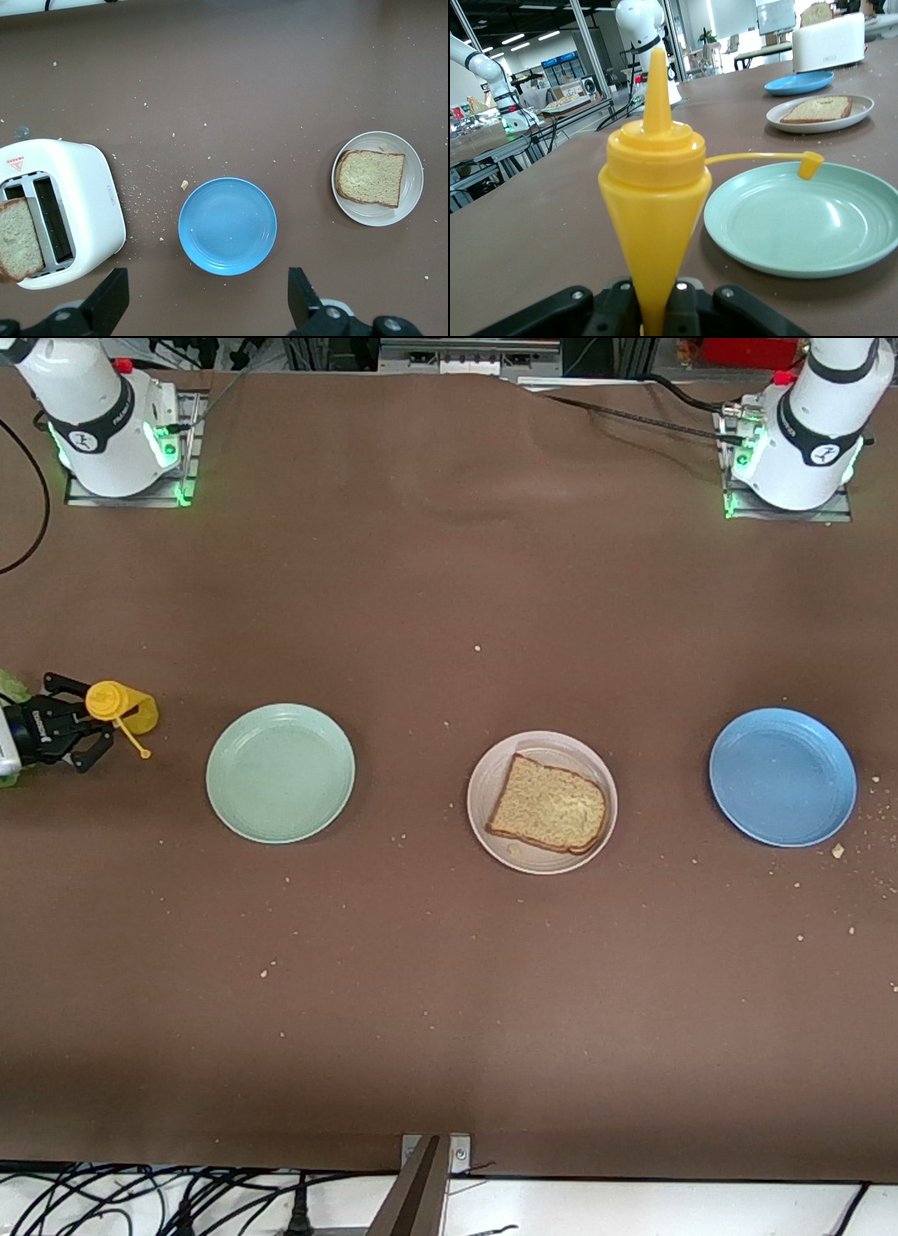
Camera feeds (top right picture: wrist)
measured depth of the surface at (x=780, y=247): 27 centimetres
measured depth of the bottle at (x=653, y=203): 9 centimetres
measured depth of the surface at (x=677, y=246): 10 centimetres
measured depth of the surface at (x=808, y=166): 33 centimetres
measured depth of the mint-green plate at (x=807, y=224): 29 centimetres
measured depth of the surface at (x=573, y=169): 67 centimetres
